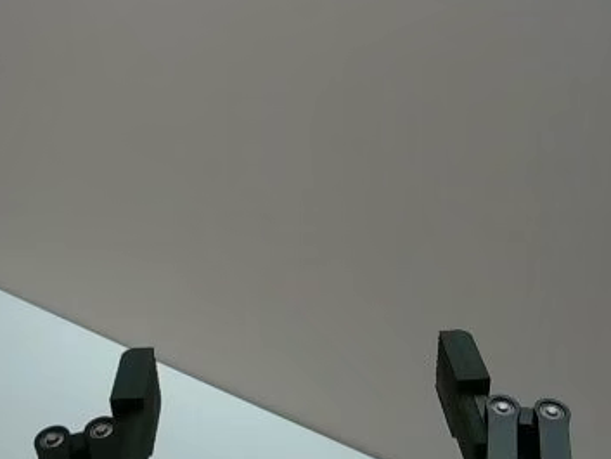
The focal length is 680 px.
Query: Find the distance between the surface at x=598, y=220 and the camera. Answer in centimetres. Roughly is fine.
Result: 38 centimetres
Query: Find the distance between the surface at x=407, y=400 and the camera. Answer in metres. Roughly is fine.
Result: 0.46 metres
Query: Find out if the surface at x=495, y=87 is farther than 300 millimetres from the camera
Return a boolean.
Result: true
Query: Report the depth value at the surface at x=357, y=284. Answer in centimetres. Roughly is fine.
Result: 46 centimetres
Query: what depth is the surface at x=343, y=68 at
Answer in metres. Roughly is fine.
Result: 0.44 metres
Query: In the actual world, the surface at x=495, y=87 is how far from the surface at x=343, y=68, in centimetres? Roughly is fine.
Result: 10 centimetres
